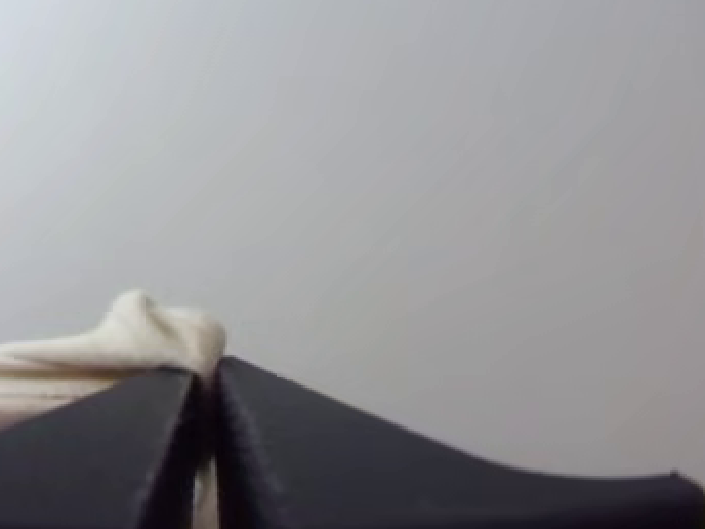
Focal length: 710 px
Query: Give me the depth of point <267, 302>. Say it as you would aloud.
Result: sixty-eight centimetres
Query: What is the distance between the camera and point <449, 72>? Say it as you would aloud.
Result: sixty-seven centimetres
Query: How far from point <453, 46> is point <449, 72>? Say it as you would aloud.
Result: three centimetres
Query: Point <267, 302> and point <398, 150>: distance? Say it as you would aloud.
Result: nineteen centimetres
Query: Find the depth of point <5, 115>. Say it as you would aloud.
Result: seventy centimetres
Query: How far off is point <560, 378> from whoever took this picture? Say it as you would aloud.
Result: sixty-six centimetres
Query: Depth to point <398, 150>, please. Say it as you would aloud.
Result: sixty-seven centimetres
